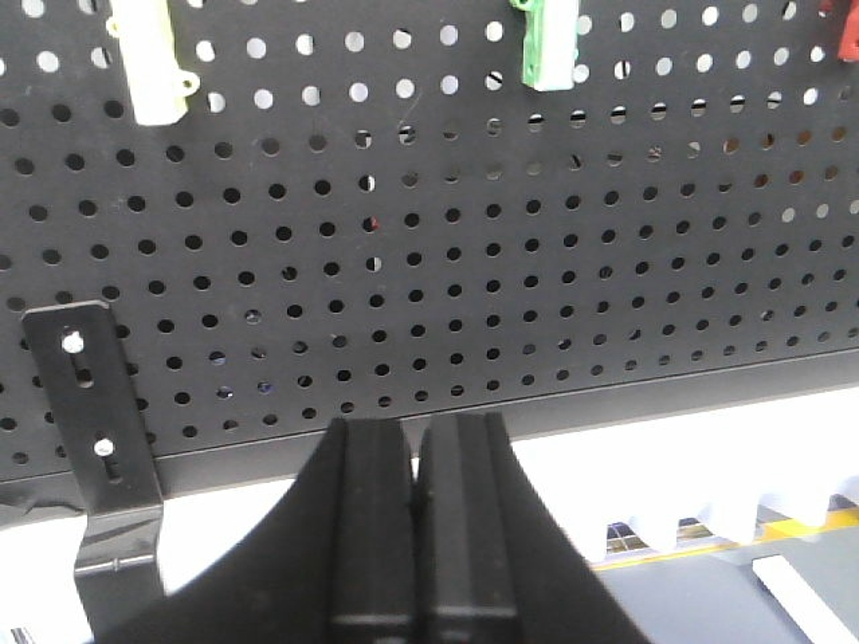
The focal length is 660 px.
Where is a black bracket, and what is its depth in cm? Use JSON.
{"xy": [73, 341], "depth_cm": 24.9}
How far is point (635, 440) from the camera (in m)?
0.305
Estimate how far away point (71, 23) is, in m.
0.210
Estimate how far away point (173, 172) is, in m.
0.233
